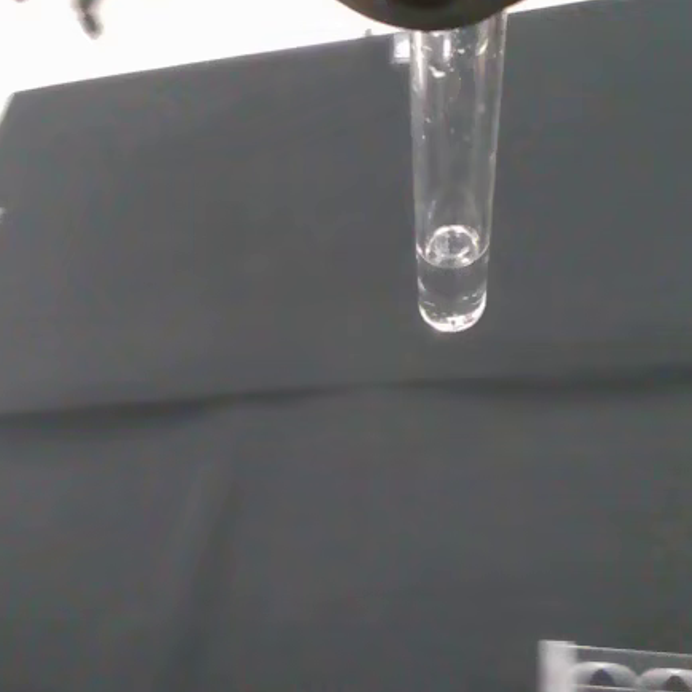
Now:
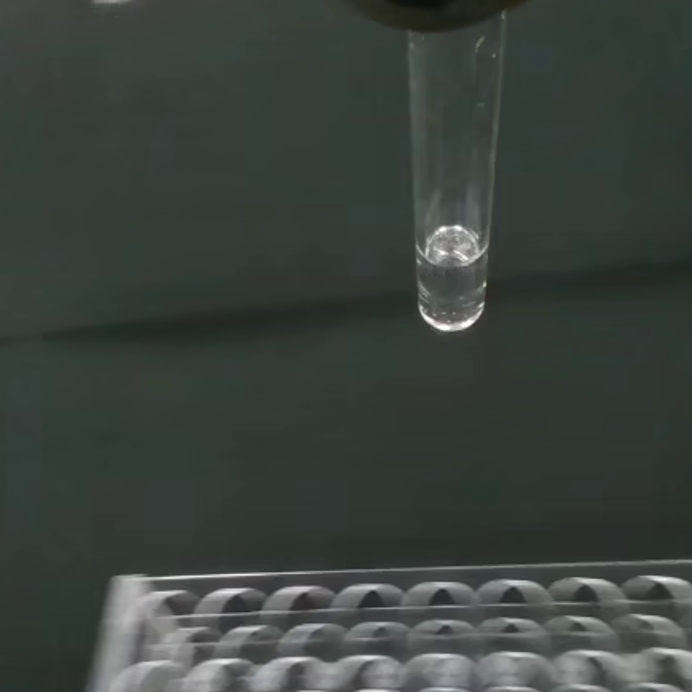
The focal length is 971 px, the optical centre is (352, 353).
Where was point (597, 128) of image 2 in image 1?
out of view
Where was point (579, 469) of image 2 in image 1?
out of view
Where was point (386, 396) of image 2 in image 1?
out of view
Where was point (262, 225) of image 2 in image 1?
[600, 283]
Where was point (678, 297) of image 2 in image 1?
out of view
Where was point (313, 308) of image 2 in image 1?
[663, 371]
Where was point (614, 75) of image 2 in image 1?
out of view
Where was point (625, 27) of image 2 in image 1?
out of view
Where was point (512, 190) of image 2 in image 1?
out of view
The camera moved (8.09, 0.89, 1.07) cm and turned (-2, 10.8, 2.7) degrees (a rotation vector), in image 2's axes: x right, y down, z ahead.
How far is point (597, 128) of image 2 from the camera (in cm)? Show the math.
Match in image 1: out of view, so can't triangulate
Depth by eye ≈ 55.2 cm
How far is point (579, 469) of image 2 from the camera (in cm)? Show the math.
Match in image 1: out of view, so can't triangulate
Depth by eye ≈ 42.7 cm
